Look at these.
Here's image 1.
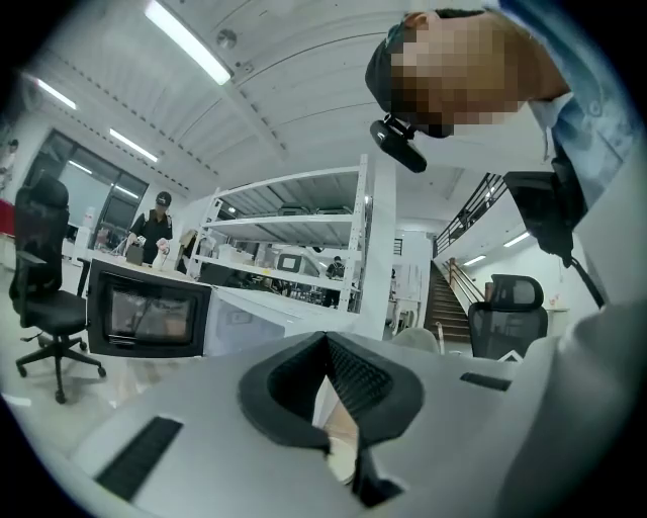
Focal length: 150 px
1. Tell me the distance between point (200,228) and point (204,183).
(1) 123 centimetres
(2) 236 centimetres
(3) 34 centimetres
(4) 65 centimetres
(2)
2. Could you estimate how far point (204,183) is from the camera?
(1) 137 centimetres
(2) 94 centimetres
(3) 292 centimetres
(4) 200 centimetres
(3)
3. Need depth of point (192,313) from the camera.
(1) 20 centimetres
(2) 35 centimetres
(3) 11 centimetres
(2)
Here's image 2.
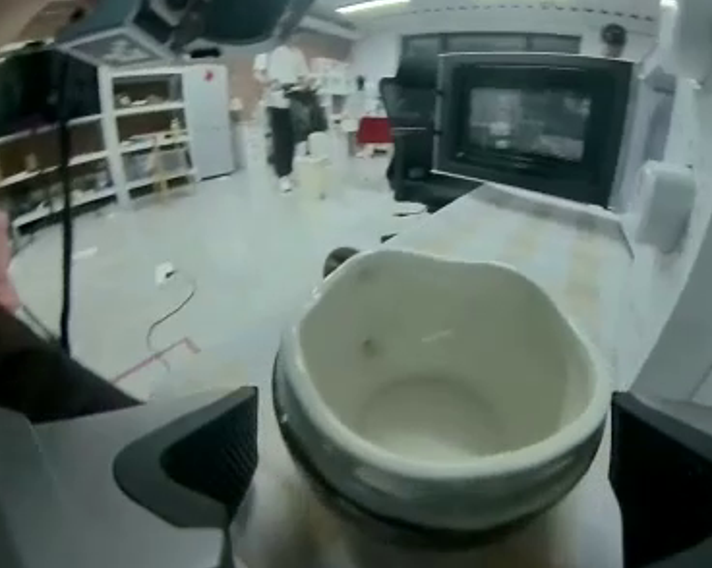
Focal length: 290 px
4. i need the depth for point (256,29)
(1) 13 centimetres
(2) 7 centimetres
(1)
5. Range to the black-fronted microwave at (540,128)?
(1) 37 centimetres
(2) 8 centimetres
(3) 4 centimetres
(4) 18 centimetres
(1)
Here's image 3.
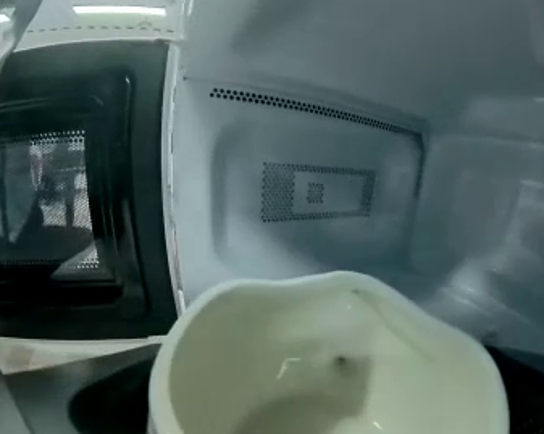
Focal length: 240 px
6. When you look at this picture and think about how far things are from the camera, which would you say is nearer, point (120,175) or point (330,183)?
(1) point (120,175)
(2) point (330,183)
(1)
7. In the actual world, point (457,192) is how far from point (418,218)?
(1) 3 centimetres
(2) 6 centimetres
(2)
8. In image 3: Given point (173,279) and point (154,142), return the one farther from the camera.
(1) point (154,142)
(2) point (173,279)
(2)
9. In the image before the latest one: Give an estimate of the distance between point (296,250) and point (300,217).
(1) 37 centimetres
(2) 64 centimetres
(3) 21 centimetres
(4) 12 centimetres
(2)
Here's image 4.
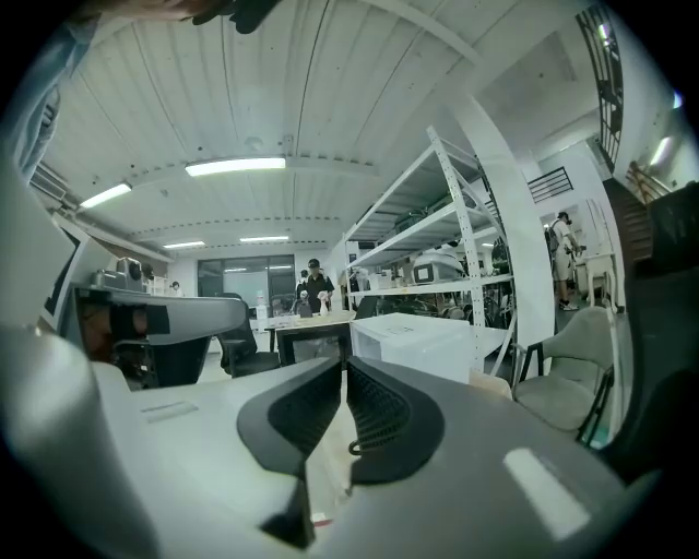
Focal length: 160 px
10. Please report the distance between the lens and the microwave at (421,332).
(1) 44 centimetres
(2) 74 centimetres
(1)
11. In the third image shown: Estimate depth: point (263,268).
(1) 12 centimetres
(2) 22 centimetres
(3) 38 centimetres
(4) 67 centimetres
(2)
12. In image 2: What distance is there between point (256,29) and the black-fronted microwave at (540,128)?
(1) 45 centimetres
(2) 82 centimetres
(1)
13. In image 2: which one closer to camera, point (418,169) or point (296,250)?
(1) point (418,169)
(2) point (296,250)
(1)
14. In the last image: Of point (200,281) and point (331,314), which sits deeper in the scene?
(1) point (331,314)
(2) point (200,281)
(2)
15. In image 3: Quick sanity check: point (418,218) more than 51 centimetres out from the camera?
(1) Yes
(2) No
(2)
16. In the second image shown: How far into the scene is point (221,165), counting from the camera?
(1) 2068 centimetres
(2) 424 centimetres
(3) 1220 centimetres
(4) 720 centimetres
(2)
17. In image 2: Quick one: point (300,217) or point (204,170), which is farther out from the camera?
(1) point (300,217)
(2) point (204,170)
(2)
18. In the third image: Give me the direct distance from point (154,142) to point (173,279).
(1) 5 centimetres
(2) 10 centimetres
(2)
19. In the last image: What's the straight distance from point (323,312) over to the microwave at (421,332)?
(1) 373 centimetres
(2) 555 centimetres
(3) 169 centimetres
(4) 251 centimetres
(3)
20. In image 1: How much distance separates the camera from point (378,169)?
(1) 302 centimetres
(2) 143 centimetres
(2)
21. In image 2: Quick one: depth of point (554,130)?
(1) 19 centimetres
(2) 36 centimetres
(2)
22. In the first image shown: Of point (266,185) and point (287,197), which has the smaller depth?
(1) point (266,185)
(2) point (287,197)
(1)
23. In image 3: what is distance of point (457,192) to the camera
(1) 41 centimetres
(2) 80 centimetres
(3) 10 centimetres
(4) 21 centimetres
(4)
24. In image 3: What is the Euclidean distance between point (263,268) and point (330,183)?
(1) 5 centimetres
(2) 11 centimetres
(2)
